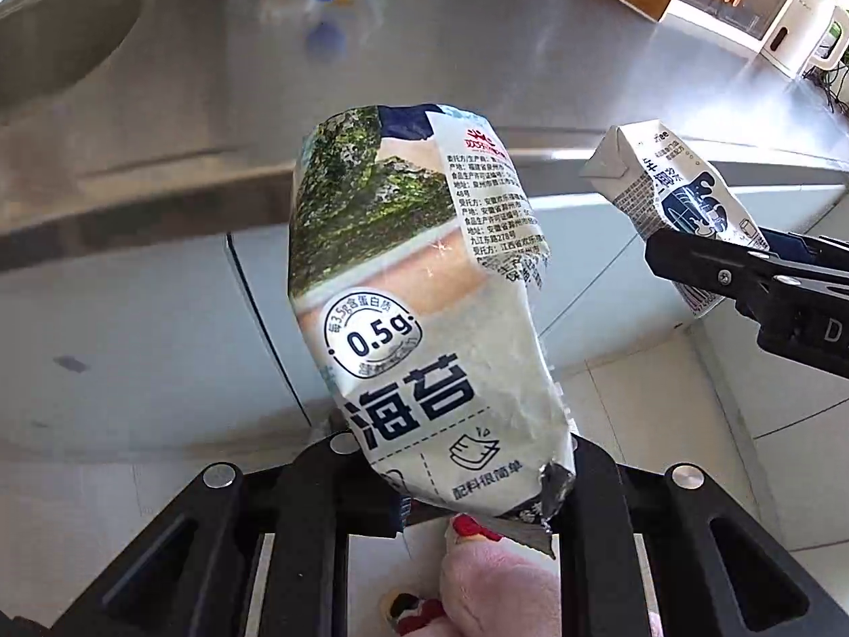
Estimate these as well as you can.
**Verify: width of the seaweed packet > 9.7 cm?**
No.

